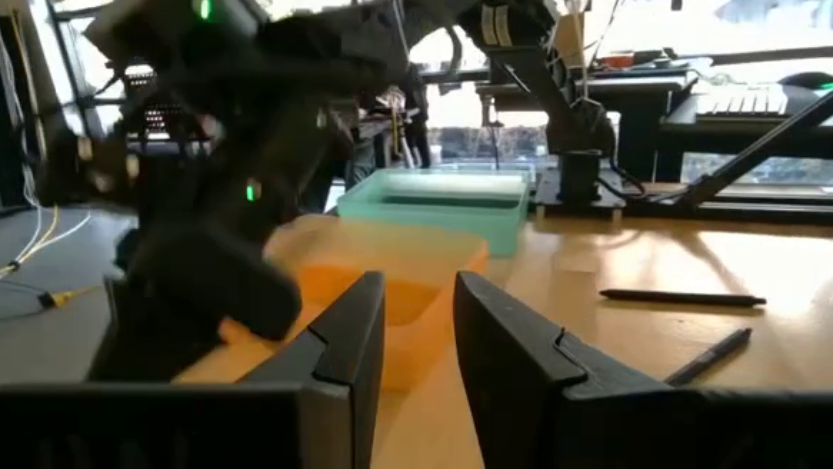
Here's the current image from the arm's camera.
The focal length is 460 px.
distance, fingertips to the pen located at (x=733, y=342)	421 millimeters
